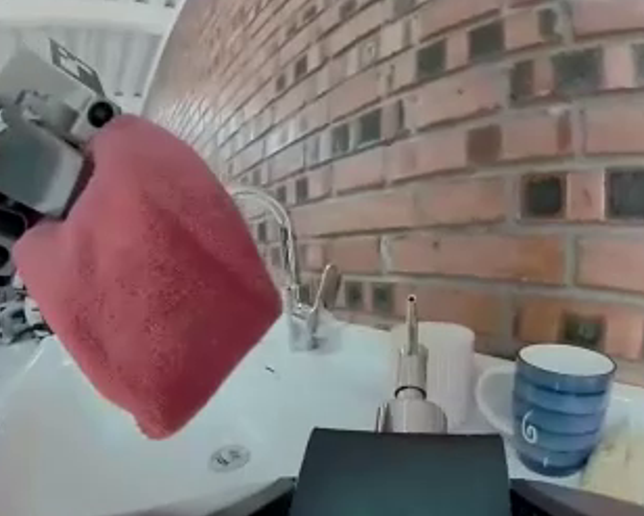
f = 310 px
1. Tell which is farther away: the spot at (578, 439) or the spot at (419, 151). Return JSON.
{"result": "spot at (419, 151)"}
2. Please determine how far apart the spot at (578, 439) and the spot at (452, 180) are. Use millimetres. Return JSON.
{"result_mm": 291}
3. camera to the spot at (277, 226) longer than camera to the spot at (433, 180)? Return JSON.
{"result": true}
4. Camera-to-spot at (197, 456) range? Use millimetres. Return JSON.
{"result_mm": 439}
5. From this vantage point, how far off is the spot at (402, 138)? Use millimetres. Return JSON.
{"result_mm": 403}
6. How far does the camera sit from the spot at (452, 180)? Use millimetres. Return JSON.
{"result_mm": 342}
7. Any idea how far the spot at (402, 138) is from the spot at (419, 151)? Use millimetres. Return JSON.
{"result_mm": 36}
